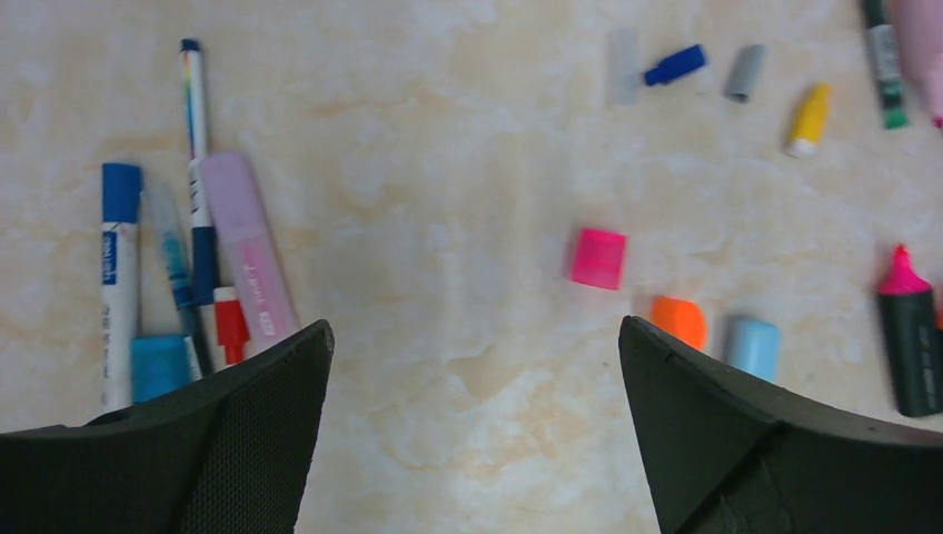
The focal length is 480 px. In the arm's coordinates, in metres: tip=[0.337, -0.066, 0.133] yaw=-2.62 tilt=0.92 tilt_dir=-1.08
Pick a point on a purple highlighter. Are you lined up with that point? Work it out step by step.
Purple highlighter: pixel (224, 167)
Going straight down, the gripper lands at: (468, 311)
Gap right in the image ≈ -0.130 m
Gap up in the image ≈ 0.076 m
Image right, in the arm's axes = (cos(yaw), sin(yaw)) = (cos(-2.62), sin(-2.62)) = (-0.867, -0.498)
Image up, in the arm's axes = (-sin(yaw), cos(yaw)) = (0.498, -0.867)
Move = gap right * image right + gap up * image up = -0.130 * (-0.867, -0.498) + 0.076 * (0.498, -0.867) = (0.151, -0.001) m
Target = tip + move = (0.337, -0.066) + (0.151, -0.001) = (0.488, -0.067) m
Length of the move = sqrt(0.151^2 + (-0.001)^2) = 0.151 m
Lined up (within 0.02 m)? 0.151 >= 0.02, so no
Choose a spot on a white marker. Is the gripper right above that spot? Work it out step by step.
White marker: pixel (119, 175)
Going straight down, the gripper lands at: (468, 311)
Gap right in the image ≈ -0.182 m
Gap up in the image ≈ 0.070 m
Image right, in the arm's axes = (cos(yaw), sin(yaw)) = (cos(-2.62), sin(-2.62)) = (-0.867, -0.498)
Image up, in the arm's axes = (-sin(yaw), cos(yaw)) = (0.498, -0.867)
Move = gap right * image right + gap up * image up = -0.182 * (-0.867, -0.498) + 0.070 * (0.498, -0.867) = (0.193, 0.030) m
Target = tip + move = (0.337, -0.066) + (0.193, 0.030) = (0.530, -0.036) m
Length of the move = sqrt(0.193^2 + 0.030^2) = 0.195 m
Lined up (within 0.02 m)? 0.195 >= 0.02, so no
